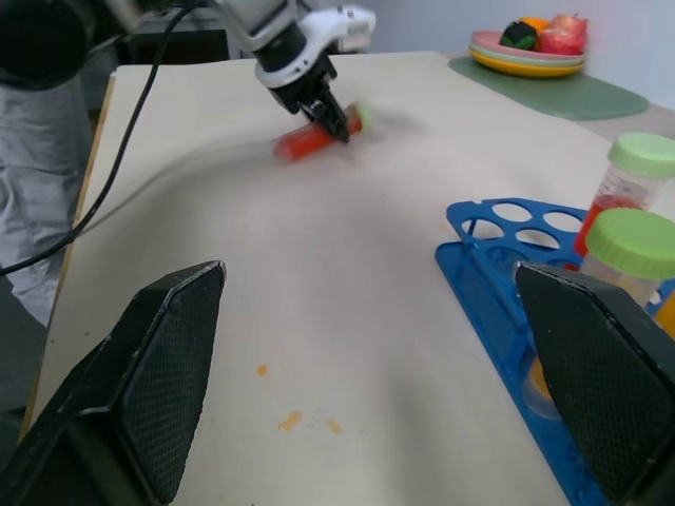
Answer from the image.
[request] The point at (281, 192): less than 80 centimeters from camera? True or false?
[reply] True
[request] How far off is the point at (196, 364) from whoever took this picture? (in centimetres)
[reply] 7.9
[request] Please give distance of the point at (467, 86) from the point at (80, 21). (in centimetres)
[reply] 56.9
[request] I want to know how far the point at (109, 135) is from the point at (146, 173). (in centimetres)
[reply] 10.8
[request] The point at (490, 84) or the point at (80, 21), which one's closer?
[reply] point at (80, 21)
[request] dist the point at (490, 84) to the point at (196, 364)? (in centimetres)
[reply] 72.0
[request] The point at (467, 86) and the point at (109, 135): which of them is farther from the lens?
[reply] point at (467, 86)
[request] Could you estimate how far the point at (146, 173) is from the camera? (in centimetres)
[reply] 41.1
